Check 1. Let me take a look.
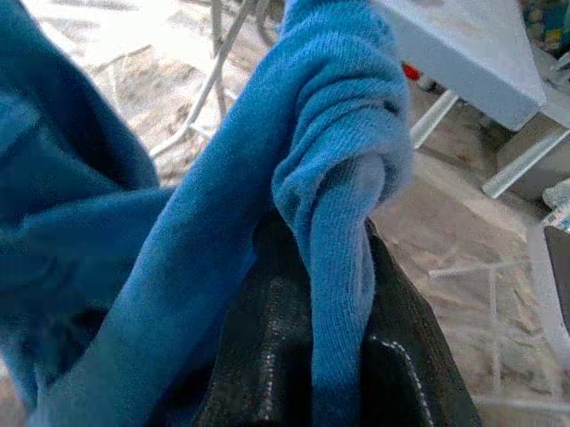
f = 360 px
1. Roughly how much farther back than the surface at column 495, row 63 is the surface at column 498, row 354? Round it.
The surface at column 498, row 354 sits 0.62 m further back.
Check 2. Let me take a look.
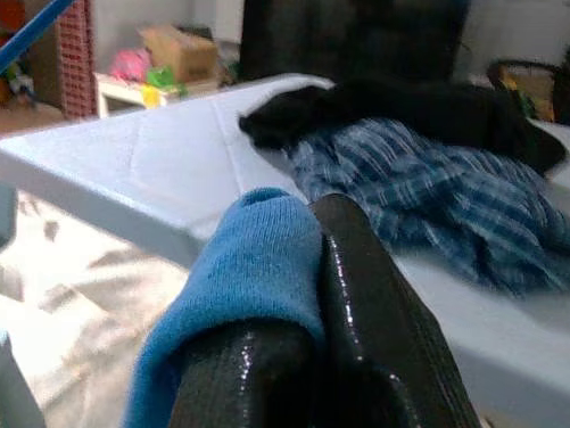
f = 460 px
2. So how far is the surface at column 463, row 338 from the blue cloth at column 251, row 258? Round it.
About 0.28 m, straight-line.
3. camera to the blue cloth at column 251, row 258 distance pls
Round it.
Roughly 0.07 m from the viewpoint.
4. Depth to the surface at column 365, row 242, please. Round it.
0.08 m from the camera.
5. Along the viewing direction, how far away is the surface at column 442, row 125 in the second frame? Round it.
It's about 0.47 m away.
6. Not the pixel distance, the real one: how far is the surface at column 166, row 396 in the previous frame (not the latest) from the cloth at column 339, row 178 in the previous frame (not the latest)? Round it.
Just about 0.08 m.
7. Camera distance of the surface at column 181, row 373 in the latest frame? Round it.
The depth is 0.06 m.
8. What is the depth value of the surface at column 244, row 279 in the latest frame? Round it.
Roughly 0.06 m from the viewpoint.
